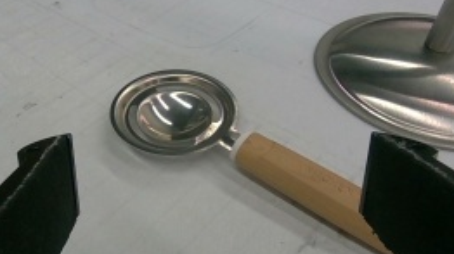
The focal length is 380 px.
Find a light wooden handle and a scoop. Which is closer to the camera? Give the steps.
Light wooden handle: pixel (283, 170), depth ≈ 17.5 cm
Scoop: pixel (174, 107), depth ≈ 22.3 cm
Comparison: 17.5 < 22.3
Closer: light wooden handle
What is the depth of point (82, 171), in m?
0.205
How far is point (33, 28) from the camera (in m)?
0.317
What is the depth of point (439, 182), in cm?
7.4
